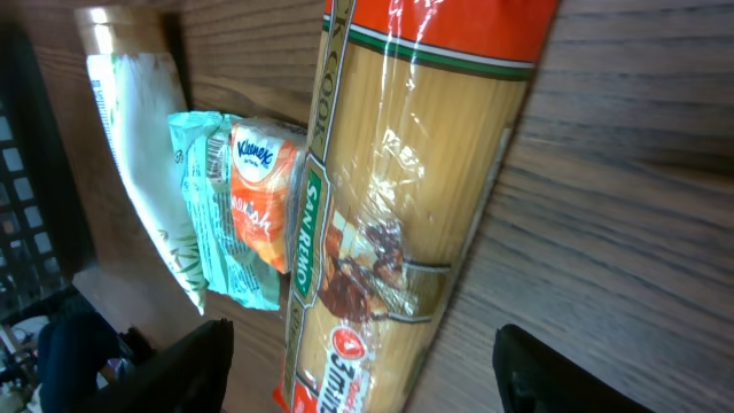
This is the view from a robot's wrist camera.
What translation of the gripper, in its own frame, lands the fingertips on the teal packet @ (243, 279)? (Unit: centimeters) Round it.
left: 8; down: 7; forward: 12
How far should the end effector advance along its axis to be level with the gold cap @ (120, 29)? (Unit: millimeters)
169
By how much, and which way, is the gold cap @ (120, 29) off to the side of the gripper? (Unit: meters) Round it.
left: 0.14
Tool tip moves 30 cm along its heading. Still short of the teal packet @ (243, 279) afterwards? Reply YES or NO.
NO
